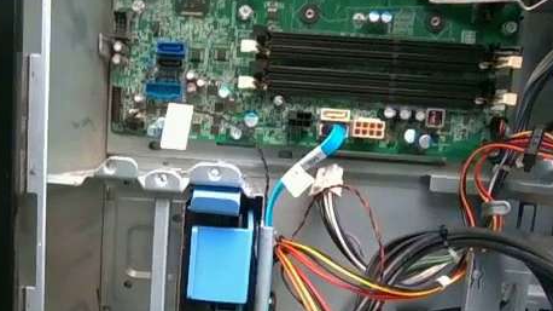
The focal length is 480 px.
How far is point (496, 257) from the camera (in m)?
0.257
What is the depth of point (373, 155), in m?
0.305
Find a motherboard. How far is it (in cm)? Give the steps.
Pixel: (267, 30)
Opposite edges: (114, 26), (517, 41)
Span in pixels = sqrt((517 - 114)**2 + (41 - 26)**2) = 403 px
Real span ~ 24.1 cm
Distance from the camera = focal length * real span / span in pixels = 480 * 24.1 / 403 = 28.7 cm
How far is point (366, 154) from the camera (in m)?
0.304
